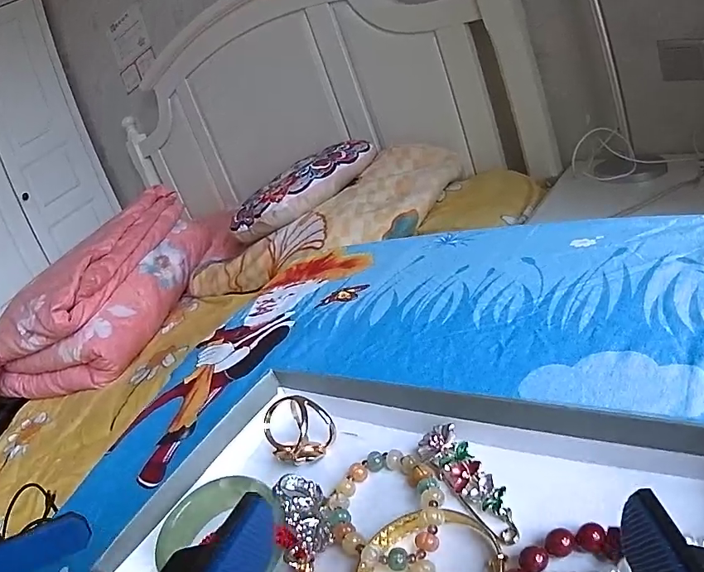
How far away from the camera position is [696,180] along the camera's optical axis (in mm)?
742

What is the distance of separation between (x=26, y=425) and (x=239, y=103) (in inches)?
42.04

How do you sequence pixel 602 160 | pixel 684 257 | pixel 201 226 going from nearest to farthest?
pixel 684 257 → pixel 602 160 → pixel 201 226

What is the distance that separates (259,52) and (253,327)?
3.664 feet

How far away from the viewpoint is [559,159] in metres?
1.052

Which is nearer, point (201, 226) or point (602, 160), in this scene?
point (602, 160)

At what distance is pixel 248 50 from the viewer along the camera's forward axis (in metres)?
1.349

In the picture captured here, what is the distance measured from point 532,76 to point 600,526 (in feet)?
3.334

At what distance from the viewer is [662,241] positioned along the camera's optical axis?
33.6 centimetres

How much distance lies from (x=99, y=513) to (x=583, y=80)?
1.092 m

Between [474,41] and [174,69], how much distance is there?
1024 millimetres

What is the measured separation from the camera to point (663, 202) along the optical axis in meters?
0.719

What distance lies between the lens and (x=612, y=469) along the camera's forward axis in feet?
0.611

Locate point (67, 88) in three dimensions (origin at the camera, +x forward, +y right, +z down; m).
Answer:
(2.018, -1.366, -0.961)

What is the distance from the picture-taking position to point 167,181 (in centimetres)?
189.4

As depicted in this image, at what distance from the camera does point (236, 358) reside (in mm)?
440

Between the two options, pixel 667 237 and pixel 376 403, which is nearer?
pixel 376 403

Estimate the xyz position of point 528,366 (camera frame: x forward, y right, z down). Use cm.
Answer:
(27.5, 10.0, 4.5)

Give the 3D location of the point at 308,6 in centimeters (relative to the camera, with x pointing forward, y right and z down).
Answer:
(117.3, -14.1, -71.9)

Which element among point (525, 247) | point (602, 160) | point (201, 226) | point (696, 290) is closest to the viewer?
point (696, 290)

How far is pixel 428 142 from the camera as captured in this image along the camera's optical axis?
1.209m

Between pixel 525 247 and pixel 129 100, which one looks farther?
pixel 129 100

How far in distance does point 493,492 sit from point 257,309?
1.201 ft
